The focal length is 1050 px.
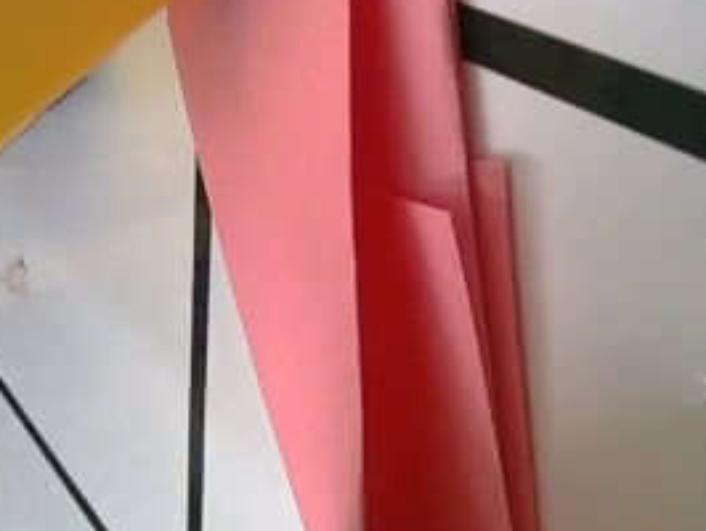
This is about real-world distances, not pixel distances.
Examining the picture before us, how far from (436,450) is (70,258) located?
88 millimetres

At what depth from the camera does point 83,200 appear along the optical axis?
148 mm

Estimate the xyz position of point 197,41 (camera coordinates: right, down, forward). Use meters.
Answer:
(-0.015, -0.022, 0.102)

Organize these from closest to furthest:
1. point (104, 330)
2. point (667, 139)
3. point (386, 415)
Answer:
point (667, 139) < point (386, 415) < point (104, 330)

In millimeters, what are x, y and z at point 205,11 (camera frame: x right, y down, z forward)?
(-14, -24, 100)

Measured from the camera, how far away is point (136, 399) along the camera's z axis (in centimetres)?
14.7

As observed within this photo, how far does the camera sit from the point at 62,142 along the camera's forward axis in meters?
0.151

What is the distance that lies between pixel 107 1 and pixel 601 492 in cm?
5.5

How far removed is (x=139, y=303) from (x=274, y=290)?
0.042m

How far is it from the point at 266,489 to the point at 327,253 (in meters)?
0.039

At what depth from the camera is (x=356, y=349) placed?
0.092 m

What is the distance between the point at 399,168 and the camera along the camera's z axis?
0.083 m

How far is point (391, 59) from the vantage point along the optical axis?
0.081 m

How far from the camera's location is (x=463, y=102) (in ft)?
0.260

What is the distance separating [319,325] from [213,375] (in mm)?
32

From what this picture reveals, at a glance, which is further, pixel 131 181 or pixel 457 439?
pixel 131 181

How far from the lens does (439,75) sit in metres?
0.078

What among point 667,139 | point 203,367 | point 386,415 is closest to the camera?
point 667,139

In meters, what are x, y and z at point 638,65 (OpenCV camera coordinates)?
(0.018, -0.013, 0.066)

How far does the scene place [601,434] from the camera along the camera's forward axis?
0.075 m

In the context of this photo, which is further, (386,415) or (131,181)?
(131,181)

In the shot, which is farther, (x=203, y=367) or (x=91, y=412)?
(x=91, y=412)
